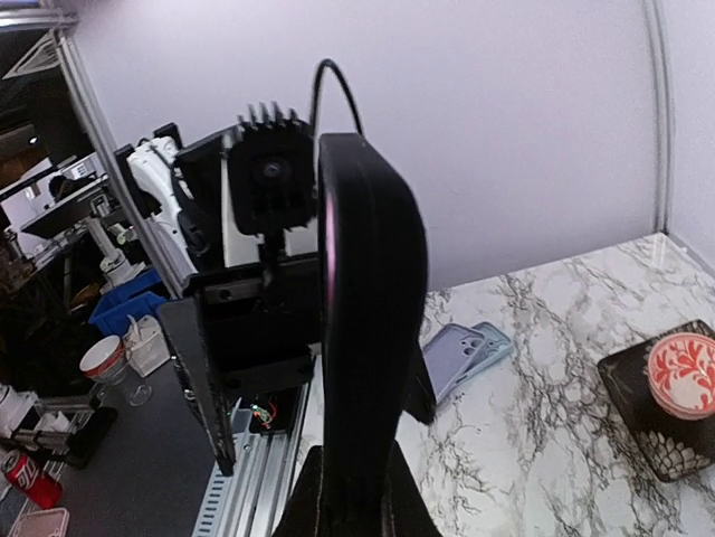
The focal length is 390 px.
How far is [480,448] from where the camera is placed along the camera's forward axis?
15.57 inches

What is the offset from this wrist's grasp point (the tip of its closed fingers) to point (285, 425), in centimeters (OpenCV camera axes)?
(-9.1, 17.6, 42.1)

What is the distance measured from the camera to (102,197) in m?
0.84

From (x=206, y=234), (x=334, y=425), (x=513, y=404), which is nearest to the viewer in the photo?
(x=334, y=425)

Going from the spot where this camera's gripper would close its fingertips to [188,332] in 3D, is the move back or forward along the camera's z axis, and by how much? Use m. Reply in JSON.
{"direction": "forward", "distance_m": 0.060}

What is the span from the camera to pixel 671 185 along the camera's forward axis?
0.56m

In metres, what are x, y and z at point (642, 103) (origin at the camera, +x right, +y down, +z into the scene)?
(0.545, -0.300, 0.524)

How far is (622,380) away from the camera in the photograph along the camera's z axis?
37.6cm

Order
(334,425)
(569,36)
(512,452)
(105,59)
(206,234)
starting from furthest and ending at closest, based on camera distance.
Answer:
(105,59) > (569,36) > (512,452) > (206,234) > (334,425)

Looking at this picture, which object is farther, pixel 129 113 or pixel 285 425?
pixel 129 113

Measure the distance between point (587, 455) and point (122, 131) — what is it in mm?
880

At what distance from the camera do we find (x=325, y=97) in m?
0.57

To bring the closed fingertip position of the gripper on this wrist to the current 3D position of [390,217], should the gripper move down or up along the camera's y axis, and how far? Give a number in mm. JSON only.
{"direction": "up", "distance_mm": 58}

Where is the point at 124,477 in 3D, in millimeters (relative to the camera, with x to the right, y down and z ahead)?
(-368, 347, 495)

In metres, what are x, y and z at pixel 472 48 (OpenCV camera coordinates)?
(0.194, -0.340, 0.519)

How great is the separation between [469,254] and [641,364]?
0.38m

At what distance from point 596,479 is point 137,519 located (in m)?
0.60

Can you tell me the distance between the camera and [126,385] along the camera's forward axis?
27.78 inches

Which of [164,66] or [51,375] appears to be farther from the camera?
[51,375]

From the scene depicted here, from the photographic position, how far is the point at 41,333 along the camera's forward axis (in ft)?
7.28

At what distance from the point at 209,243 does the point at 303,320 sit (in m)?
0.14

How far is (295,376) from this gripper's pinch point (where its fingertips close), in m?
0.12

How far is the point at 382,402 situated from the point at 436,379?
468 mm

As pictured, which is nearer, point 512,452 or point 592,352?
point 512,452

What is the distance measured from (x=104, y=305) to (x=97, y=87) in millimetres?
588

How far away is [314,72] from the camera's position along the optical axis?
555mm

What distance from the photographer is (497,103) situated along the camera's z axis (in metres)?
0.56
